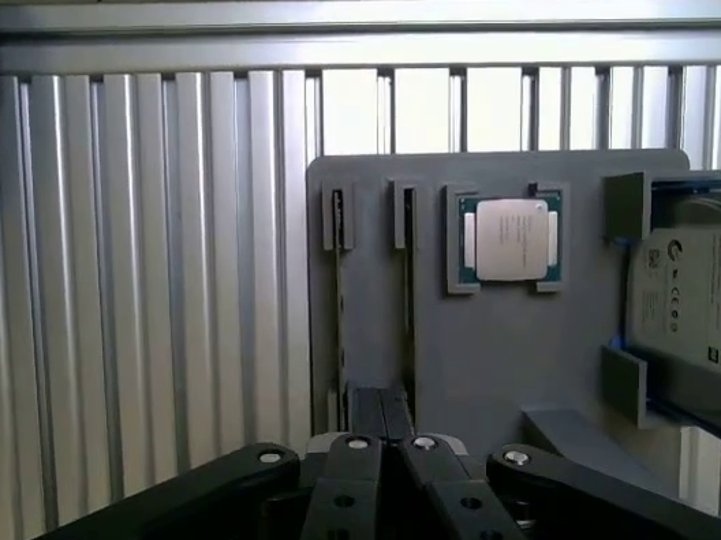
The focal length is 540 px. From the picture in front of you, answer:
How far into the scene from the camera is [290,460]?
0.104 m

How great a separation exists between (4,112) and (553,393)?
0.345 metres

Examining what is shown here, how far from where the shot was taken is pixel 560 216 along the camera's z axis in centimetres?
28.6

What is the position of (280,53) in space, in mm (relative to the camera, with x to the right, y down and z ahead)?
(-44, -119, 292)

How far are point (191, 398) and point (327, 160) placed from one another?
156mm

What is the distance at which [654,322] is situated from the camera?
0.889ft

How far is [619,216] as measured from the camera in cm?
28.2

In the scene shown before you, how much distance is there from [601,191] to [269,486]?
0.261 m

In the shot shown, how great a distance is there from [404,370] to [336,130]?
5.47 inches

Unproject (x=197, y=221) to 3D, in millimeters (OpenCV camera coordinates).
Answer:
(-92, -27, 297)

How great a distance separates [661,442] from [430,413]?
13.3cm

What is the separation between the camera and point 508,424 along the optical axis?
30.6cm

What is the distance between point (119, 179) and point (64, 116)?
46 millimetres

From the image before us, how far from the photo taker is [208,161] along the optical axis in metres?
0.297

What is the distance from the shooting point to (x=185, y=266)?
299 mm

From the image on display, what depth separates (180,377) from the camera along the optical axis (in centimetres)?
30.5

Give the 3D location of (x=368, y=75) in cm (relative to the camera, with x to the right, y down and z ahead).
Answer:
(0.4, -10.7, 29.5)

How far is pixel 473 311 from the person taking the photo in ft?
0.985
